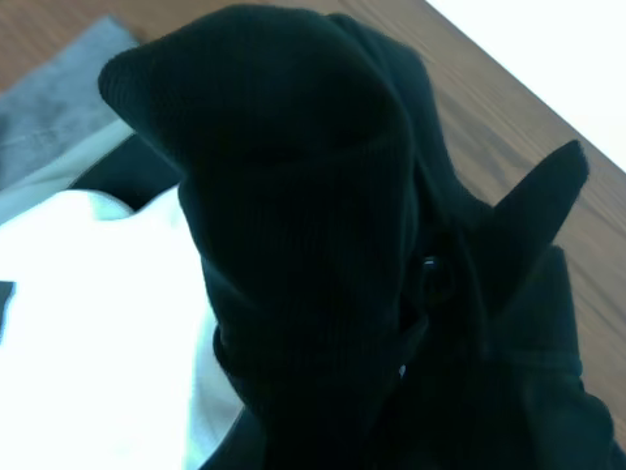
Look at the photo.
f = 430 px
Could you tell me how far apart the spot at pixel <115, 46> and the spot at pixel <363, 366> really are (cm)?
27 cm
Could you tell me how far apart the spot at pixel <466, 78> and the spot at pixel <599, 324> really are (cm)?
24 cm
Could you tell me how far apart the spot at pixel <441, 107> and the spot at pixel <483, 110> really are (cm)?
4 cm
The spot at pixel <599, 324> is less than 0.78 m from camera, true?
yes
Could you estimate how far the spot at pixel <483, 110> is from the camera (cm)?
38 cm
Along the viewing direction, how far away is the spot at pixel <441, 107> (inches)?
14 in
